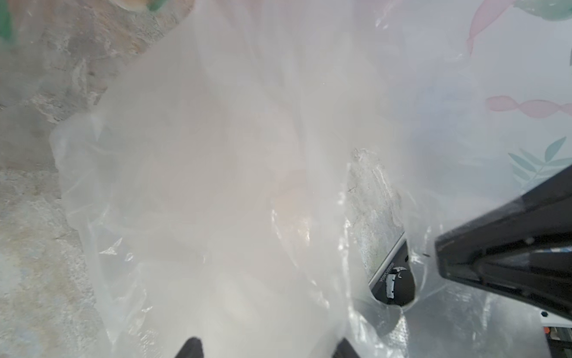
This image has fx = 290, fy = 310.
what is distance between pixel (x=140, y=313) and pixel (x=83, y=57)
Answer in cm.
About 22.8 cm.
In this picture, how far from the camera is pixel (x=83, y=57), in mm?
About 264 mm.
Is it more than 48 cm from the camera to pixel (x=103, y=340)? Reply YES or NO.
NO.
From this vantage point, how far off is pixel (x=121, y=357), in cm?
About 23.6 cm.
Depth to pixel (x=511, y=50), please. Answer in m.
About 0.514 m.
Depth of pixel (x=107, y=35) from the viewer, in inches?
About 11.1 in.
